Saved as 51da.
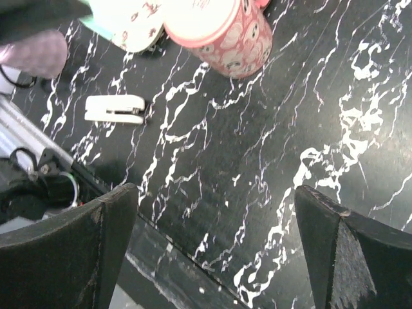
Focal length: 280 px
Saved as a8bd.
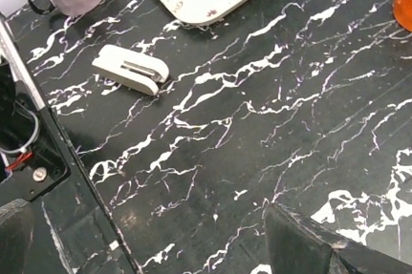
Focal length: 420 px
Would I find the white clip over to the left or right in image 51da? left
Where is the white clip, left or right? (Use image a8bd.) left
